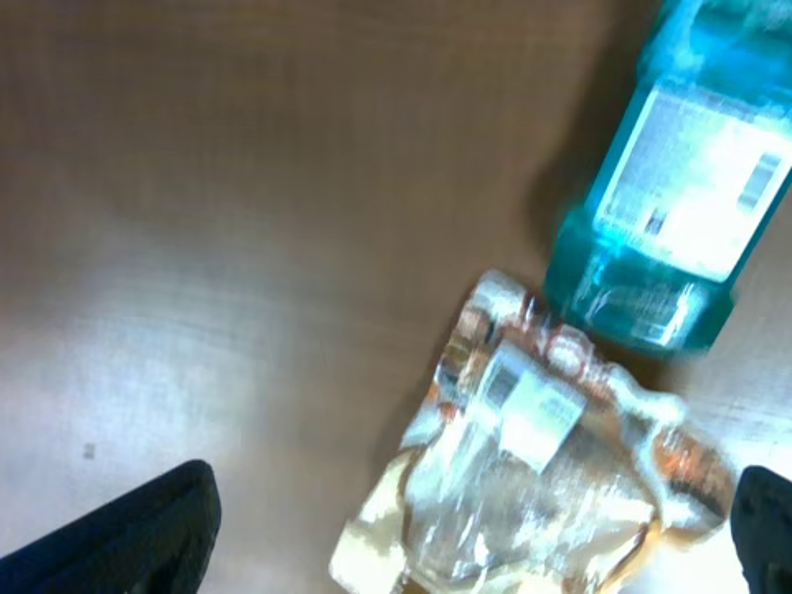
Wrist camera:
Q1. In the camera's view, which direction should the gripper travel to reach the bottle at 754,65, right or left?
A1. right

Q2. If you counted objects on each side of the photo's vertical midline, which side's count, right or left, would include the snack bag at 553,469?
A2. right

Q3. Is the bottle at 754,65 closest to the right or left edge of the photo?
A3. right

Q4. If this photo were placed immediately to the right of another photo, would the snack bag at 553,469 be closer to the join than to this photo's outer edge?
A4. no

